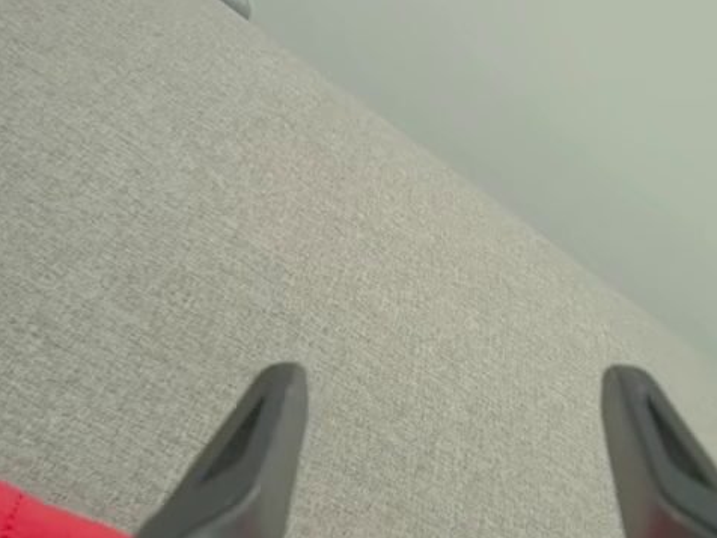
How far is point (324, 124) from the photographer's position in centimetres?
36.6

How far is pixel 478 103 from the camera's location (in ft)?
2.308

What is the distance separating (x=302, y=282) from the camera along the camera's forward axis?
0.272m

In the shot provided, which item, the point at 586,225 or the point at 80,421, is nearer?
the point at 80,421

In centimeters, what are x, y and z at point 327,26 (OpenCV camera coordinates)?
(-2.5, -21.9, 70.2)

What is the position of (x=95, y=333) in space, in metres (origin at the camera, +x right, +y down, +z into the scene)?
(-0.072, 0.018, 0.212)

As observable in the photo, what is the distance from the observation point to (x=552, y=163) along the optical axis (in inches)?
28.15

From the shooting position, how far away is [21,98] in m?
0.258

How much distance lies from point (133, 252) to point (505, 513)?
0.152 meters

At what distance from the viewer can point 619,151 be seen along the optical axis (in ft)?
2.284

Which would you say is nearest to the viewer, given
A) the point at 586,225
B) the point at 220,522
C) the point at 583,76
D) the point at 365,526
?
the point at 220,522

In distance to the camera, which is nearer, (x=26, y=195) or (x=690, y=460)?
(x=690, y=460)

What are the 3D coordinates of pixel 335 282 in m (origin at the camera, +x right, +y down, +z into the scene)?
(-0.008, 0.005, 0.283)

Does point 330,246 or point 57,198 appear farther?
point 330,246

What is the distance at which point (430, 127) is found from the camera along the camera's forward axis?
0.727 metres

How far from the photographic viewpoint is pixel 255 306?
25.1 centimetres

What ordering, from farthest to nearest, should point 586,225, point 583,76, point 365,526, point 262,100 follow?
1. point 586,225
2. point 583,76
3. point 262,100
4. point 365,526

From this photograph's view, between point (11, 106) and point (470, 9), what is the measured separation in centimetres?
49.1

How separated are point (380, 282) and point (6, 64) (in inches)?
5.90

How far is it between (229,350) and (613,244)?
0.596m

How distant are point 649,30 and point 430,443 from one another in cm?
51.7

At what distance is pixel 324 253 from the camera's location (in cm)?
29.1

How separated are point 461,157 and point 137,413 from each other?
1.887 feet
